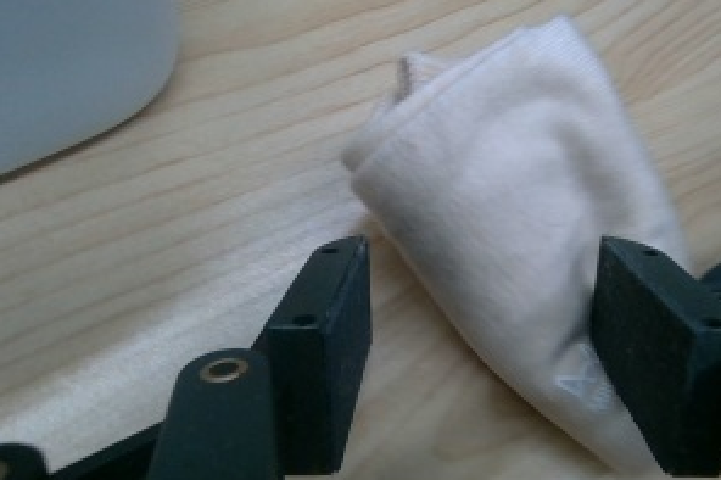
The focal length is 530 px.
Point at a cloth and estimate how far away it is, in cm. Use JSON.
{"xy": [515, 186], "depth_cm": 9.8}
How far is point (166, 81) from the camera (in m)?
0.13
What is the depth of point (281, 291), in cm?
11.1
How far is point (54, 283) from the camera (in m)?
0.10
